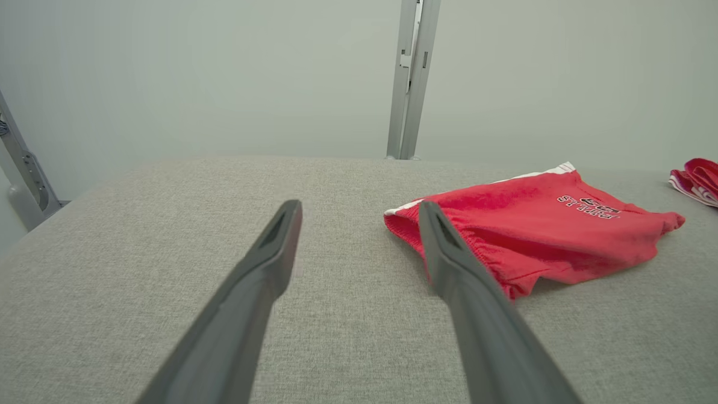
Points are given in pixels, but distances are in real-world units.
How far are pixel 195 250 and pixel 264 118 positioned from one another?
53.7cm

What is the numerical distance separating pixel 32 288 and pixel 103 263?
2.25 inches

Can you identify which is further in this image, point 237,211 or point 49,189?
point 49,189

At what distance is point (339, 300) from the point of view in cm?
23.7

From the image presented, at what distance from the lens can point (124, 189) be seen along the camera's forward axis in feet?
1.217

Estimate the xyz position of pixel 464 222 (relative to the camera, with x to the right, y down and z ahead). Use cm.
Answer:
(8.5, 1.6, 24.0)

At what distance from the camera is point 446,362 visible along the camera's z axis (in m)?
0.202

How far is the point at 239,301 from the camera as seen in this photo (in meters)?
0.067

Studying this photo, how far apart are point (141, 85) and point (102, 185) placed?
42.2 centimetres

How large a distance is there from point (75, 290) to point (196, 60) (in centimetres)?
60.0

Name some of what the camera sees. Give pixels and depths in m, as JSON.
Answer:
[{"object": "shorts", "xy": [544, 228], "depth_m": 0.250}, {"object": "metal post", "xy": [411, 72], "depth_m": 0.687}]

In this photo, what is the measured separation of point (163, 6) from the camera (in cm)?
59.1

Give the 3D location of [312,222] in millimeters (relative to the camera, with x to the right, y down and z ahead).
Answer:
(-50, 21, 313)

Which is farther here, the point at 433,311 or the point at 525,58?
the point at 525,58

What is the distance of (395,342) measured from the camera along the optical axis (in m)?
0.211

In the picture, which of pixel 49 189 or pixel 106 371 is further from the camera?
pixel 49 189

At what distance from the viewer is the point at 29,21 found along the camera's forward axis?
1.916ft

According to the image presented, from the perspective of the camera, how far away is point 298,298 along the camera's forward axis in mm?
235
